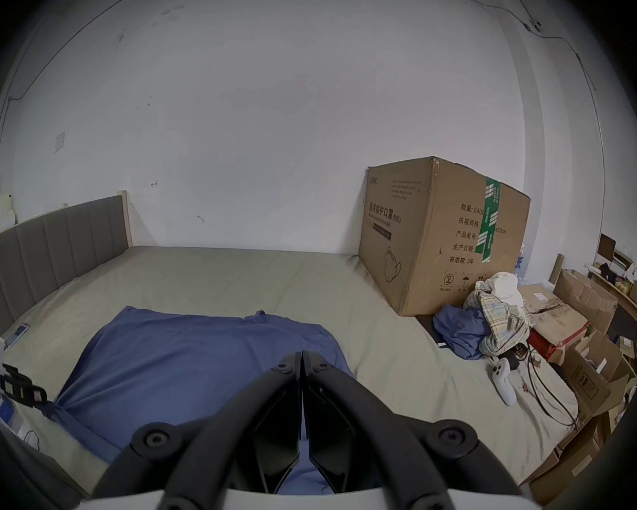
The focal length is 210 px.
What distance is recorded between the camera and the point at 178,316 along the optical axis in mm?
490

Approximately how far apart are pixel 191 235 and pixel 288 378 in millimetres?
1267

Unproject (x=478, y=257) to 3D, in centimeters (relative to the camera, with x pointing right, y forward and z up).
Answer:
(54.4, 57.5, -0.1)

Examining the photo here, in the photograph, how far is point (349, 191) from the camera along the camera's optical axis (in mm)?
1092

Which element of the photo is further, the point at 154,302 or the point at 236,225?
the point at 236,225

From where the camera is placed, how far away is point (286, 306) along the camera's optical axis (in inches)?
24.61

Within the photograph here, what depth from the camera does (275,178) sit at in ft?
3.40

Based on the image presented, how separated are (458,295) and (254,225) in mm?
1023

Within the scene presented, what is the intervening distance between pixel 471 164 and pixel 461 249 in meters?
0.95

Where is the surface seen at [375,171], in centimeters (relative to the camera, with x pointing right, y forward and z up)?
(27.8, 93.3, 39.9)

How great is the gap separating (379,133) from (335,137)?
0.24m

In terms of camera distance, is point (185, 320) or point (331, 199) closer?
point (185, 320)

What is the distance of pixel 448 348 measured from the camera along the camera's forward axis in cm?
47.5

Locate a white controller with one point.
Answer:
[503,381]

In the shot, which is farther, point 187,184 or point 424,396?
point 187,184

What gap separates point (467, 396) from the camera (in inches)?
12.50

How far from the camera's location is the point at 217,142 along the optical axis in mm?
937

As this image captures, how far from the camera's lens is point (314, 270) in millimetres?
911
